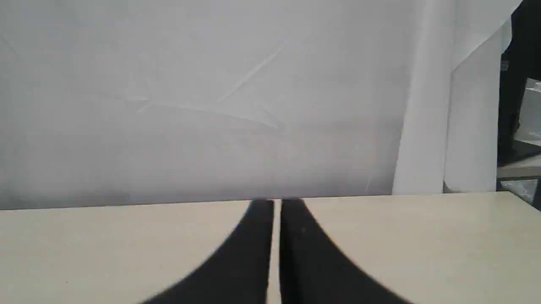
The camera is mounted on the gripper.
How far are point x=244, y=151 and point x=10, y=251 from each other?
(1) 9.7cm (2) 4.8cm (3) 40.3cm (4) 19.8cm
3
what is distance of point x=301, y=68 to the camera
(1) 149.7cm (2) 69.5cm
2
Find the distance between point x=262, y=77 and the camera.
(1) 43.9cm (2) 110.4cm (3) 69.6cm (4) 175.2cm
3
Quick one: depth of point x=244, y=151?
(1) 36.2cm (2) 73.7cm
2
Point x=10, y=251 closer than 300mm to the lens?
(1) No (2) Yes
1
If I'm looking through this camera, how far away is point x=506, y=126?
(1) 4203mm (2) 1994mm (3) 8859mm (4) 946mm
4
